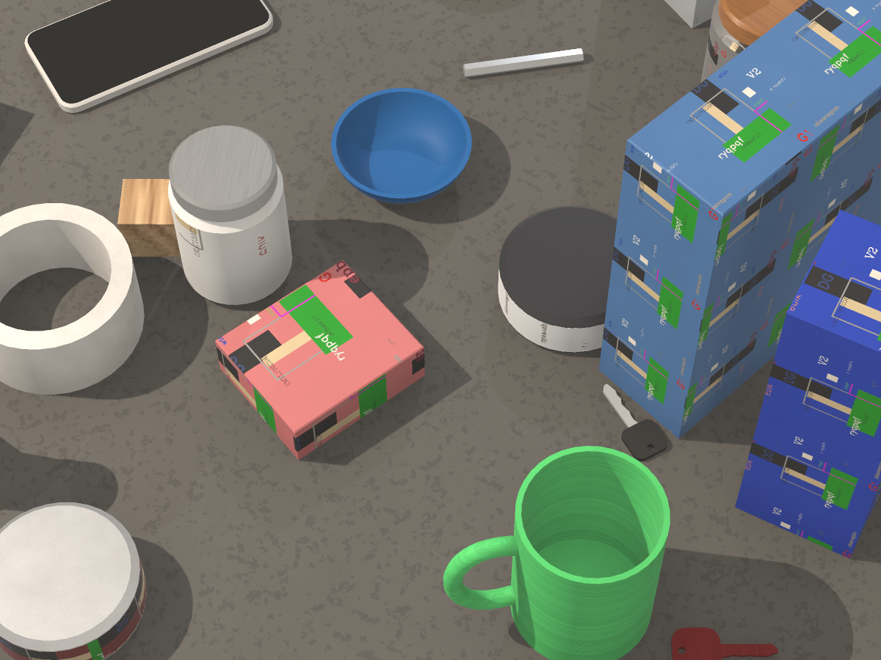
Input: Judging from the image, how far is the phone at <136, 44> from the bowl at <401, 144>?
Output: 7.3 in.
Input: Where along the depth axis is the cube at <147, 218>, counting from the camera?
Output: 43.9 in.
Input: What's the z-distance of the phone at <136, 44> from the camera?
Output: 48.1 in.
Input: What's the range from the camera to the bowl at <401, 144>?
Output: 46.5 in.
